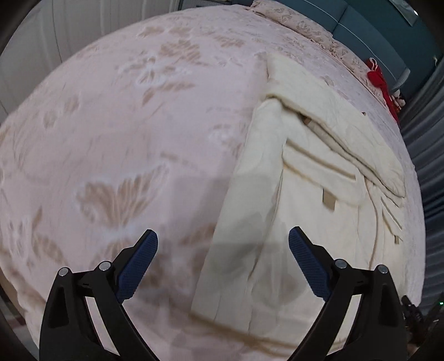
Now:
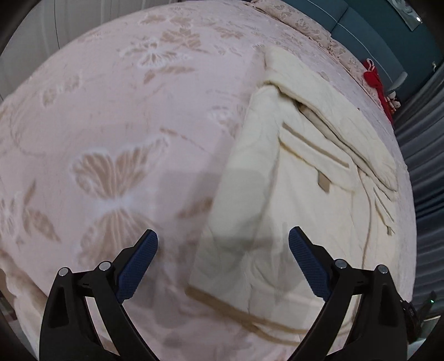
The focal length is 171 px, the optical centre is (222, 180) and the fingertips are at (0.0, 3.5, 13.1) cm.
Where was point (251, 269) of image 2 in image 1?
[252, 291]
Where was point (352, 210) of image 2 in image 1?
[358, 225]
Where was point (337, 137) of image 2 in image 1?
[343, 148]
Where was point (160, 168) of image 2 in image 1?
[162, 195]
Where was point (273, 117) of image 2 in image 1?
[276, 134]
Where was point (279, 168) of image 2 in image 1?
[282, 191]
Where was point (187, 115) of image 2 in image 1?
[188, 137]
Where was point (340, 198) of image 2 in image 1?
[346, 215]
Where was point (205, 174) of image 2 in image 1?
[207, 200]
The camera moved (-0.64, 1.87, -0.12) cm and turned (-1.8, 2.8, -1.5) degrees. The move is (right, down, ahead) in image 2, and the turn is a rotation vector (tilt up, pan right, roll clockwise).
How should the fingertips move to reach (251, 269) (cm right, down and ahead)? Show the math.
Same point in image 1: (252, 291)
Lens distortion: too large to triangulate
Depth by eye ~ 11.9 cm
Right of the camera ~ 2.3 cm
Down from the camera ~ 6.9 cm
From the fingertips = (right, down, depth) - fingertips = (2.3, 6.9, 11.9) - (0.0, 3.5, 13.1) = (2.3, 3.4, -1.2) cm
Between the fingers? no
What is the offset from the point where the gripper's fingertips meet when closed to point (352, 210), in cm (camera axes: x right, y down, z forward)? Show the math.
Same point in image 1: (358, 225)
Lens distortion: too large to triangulate
Depth by eye ~ 19.8 cm
Right of the camera ~ 19.5 cm
Down from the camera ~ 4.5 cm
From the fingertips = (right, down, depth) - fingertips = (19.5, 4.5, 19.8) - (0.0, 3.5, 13.1) = (19.5, 1.0, 6.7) cm
Between the fingers? no
